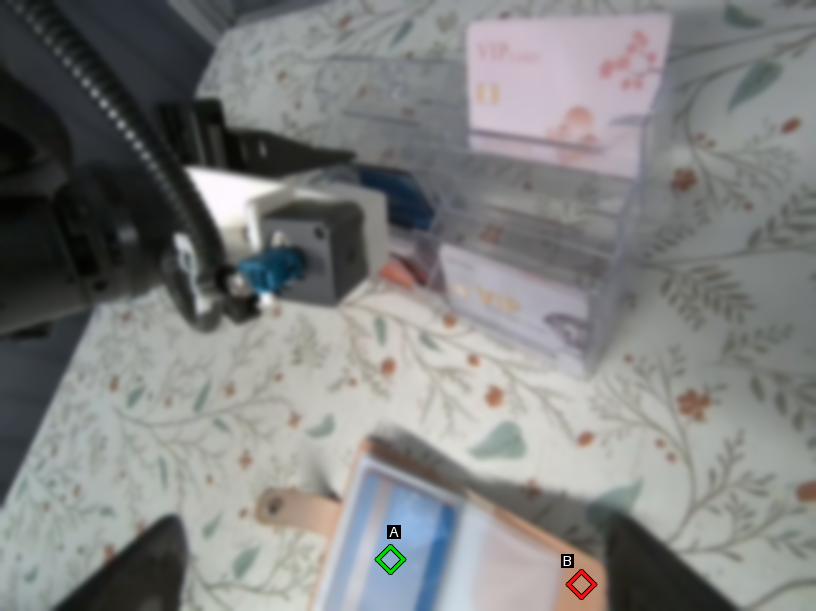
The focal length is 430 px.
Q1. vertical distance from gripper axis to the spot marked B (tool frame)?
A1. 9.4 cm down.

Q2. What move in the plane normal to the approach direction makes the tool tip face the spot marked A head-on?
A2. 0.2 cm left, 13.3 cm down.

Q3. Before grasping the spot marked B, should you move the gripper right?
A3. Yes.

